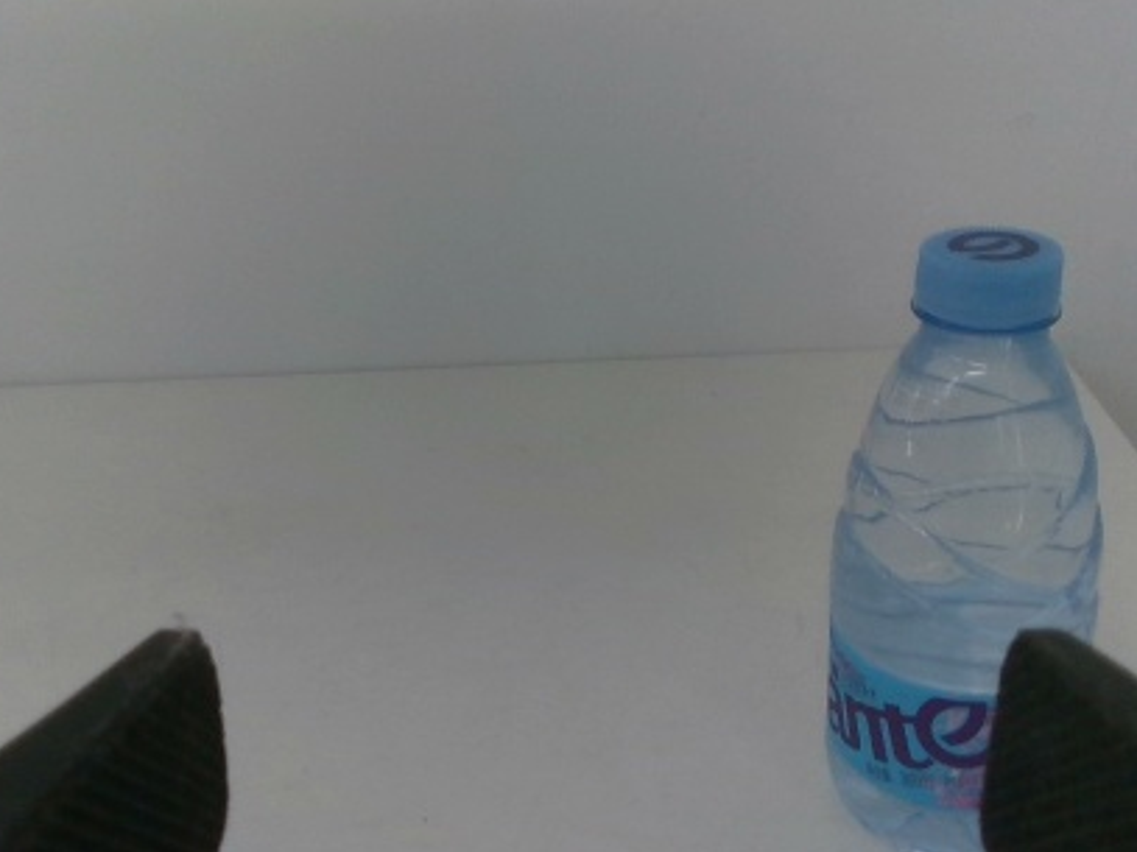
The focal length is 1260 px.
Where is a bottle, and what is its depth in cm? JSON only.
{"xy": [970, 529], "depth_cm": 28.9}
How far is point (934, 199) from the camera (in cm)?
60.5
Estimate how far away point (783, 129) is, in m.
0.593
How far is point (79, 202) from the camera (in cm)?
62.1
